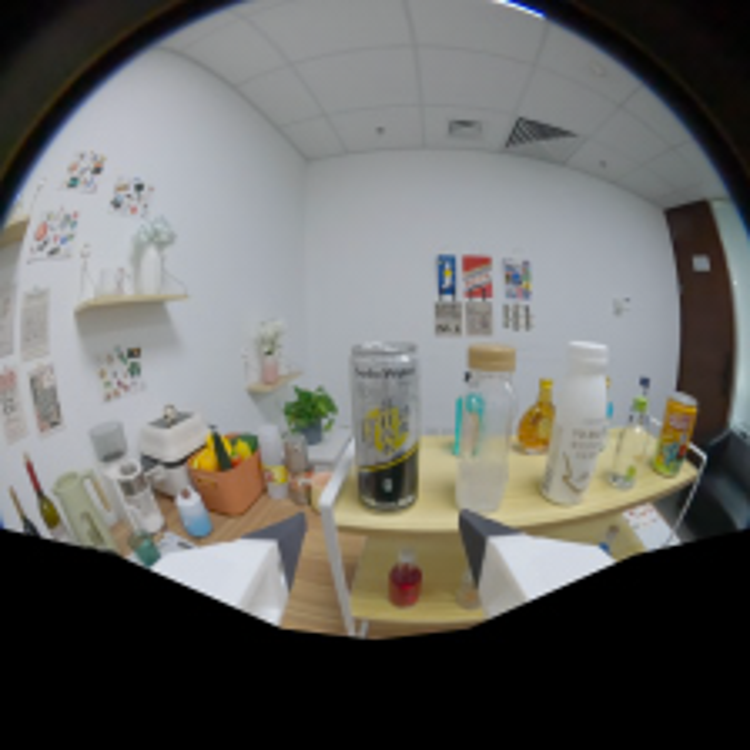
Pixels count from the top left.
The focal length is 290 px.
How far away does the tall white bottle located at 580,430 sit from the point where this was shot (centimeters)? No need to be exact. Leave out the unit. 20
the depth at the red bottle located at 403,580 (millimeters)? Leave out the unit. 267
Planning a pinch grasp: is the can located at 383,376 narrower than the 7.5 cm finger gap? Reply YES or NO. YES.
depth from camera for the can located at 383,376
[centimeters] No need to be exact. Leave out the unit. 21
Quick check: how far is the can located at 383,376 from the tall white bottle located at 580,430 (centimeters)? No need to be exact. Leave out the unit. 17
